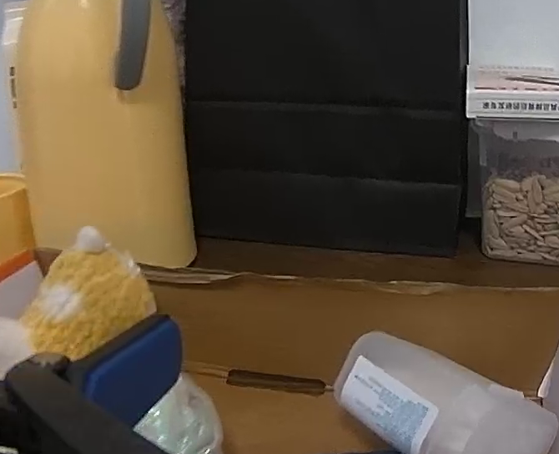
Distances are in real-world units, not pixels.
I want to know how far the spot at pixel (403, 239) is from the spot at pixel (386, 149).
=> About 79 millimetres apart.
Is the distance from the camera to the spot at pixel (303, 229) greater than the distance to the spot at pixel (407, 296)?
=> yes
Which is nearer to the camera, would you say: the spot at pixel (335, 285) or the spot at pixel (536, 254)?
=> The closer one is the spot at pixel (335, 285).
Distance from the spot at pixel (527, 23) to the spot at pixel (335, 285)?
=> They're about 371 millimetres apart.
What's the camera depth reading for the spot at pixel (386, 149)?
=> Maybe 507 millimetres.
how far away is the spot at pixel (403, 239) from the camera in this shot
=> 523 millimetres or so.
